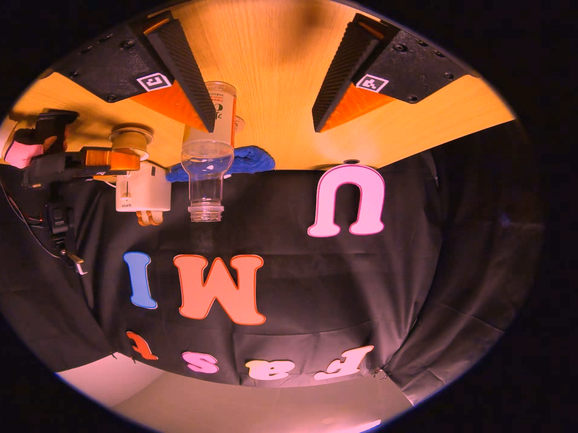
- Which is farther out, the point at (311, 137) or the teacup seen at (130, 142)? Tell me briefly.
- The point at (311, 137) is more distant.
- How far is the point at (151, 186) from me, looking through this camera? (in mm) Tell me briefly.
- It's 441 millimetres away.
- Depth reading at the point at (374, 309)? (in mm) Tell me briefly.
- Maybe 688 millimetres.
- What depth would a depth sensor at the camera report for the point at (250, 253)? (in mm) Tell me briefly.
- 657 millimetres or so.
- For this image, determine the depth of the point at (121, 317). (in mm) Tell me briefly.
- I'd say 586 millimetres.
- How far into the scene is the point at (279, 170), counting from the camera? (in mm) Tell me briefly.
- 680 millimetres.
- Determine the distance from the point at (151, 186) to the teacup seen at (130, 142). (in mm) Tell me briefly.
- About 265 millimetres.
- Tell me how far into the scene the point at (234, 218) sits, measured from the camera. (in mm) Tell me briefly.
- Looks like 654 millimetres.
